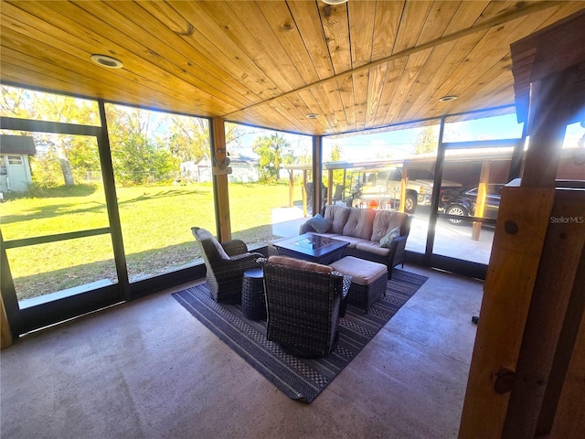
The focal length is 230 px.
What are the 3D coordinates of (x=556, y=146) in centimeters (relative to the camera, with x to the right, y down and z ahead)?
(75, -21, 65)

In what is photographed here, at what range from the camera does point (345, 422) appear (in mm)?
1524

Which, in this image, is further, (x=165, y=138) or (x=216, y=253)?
(x=165, y=138)

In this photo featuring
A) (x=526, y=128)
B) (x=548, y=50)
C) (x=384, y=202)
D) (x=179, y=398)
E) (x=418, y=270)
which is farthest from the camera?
(x=384, y=202)

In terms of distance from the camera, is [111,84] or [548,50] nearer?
[548,50]

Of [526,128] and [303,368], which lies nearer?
[303,368]

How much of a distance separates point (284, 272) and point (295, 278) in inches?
4.1

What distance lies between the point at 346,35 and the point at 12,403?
11.4 ft

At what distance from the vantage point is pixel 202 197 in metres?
3.77

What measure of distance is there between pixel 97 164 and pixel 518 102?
3.87m

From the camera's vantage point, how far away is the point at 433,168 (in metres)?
3.88

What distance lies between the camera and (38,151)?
2.40 meters

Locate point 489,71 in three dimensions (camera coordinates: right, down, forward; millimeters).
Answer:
(1723, -1291, 1993)

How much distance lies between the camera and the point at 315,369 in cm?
193

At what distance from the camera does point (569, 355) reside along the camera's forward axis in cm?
68

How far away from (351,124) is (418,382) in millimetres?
3859

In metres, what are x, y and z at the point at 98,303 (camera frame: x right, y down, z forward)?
(-2.41, 1.04, 2.83)

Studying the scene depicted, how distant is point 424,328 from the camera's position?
2.44 m

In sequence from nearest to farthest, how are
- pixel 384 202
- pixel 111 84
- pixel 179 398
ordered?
pixel 179 398, pixel 111 84, pixel 384 202

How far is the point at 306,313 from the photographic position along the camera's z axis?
6.38 feet

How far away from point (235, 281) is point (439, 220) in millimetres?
3468

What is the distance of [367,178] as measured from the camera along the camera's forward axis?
558 cm

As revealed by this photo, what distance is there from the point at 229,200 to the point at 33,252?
7.86ft
